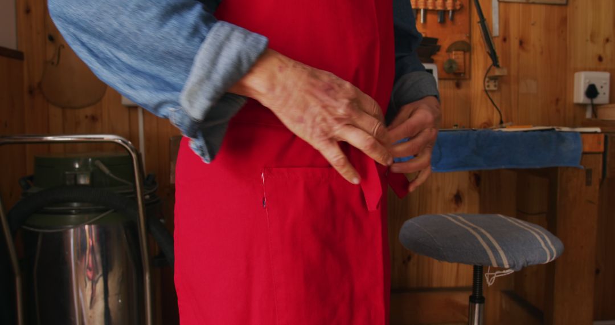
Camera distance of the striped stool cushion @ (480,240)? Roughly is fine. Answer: 119 cm.
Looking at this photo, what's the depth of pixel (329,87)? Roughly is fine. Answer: The camera is 62 cm from pixel (329,87).
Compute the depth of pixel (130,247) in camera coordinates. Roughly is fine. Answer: Roughly 137 cm.
